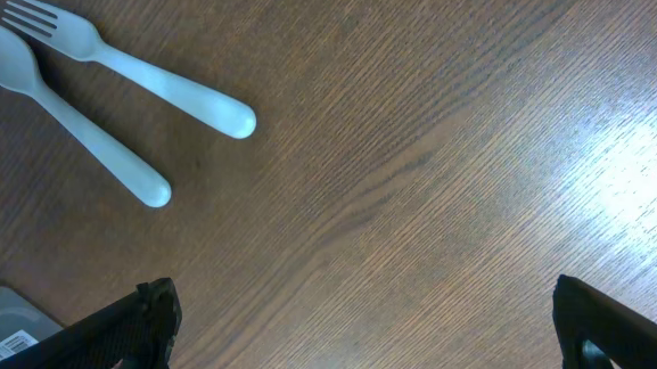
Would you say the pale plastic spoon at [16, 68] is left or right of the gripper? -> My answer: left.
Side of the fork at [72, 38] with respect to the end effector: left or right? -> Left, I think.
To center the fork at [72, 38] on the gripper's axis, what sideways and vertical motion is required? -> It's 175 mm left and 48 mm up.
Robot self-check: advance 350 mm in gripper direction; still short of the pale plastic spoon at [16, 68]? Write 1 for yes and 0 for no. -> 0
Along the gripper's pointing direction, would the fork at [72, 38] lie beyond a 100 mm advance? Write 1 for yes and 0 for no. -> 1
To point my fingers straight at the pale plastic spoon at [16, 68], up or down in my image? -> Nudge it up.
